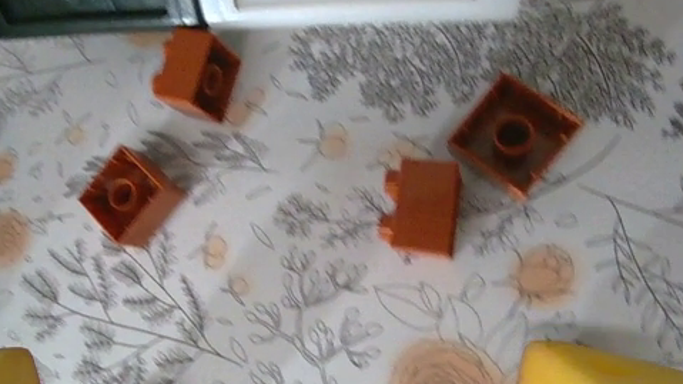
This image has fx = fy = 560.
Operator: If I pad the canvas so the orange lego at [516, 129] ends up centred, which side needs no padding, right or left?
Robot: Left.
Operator: Would the orange-brown square plastic brick at [197, 79] have to move leftward in the image to sit directly above or below the orange lego at [516, 129]?
Robot: No.
